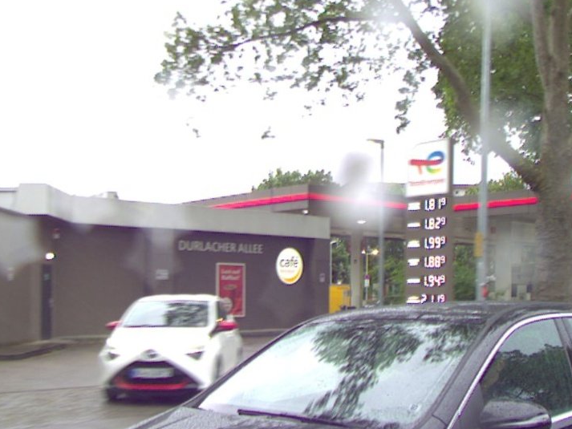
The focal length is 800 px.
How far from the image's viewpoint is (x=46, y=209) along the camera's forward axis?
2060cm

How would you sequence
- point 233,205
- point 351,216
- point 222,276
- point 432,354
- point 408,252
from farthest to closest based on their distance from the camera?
point 351,216
point 233,205
point 222,276
point 408,252
point 432,354

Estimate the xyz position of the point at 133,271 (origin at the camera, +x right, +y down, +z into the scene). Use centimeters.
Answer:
(-490, 176, 2517)

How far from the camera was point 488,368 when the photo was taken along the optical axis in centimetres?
341

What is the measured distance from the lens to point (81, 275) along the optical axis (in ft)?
78.2

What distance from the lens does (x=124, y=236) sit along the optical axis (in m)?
25.0

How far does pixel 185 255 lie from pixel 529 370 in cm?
2298

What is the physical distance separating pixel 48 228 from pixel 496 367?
65.5 ft

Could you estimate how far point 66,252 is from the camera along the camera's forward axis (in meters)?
23.6

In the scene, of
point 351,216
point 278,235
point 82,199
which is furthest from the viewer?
point 351,216

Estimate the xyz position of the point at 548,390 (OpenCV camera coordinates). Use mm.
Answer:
(1310, 858, 4035)

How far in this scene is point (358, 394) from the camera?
4.78m

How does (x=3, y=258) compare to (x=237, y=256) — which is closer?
(x=3, y=258)

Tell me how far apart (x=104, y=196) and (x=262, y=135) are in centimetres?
767

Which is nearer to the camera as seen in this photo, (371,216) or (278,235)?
(278,235)

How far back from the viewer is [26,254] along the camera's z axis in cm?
2030

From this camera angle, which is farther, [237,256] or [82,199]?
[237,256]

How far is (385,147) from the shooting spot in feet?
61.6

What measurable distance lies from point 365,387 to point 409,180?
37.2 ft

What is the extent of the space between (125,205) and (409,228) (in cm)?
1149

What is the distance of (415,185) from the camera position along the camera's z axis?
15.8m

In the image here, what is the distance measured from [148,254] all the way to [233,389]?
2165 centimetres

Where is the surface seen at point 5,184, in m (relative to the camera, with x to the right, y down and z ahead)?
(-7.44, -0.76, 20.76)
